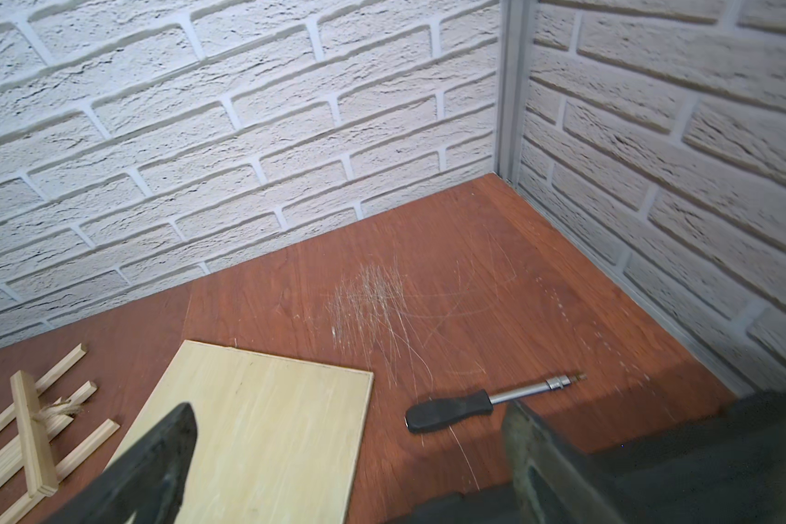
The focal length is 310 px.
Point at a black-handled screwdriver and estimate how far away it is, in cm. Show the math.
Position in the image: (449, 410)
Edge pixels: (405, 421), (572, 383)
Size in pixels = sqrt((572 - 405)**2 + (421 - 383)**2) = 171 px
Actual size ~ 17.1 cm
Distance from the camera = focal length * actual size / size in pixels = 310 * 17.1 / 171 = 31.0 cm
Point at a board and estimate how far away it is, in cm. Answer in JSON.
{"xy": [258, 426], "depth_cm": 35.9}
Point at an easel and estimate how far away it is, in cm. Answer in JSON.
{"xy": [32, 431], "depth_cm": 40.0}
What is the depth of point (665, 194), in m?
0.316
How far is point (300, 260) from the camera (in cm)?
54.5
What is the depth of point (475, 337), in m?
0.370
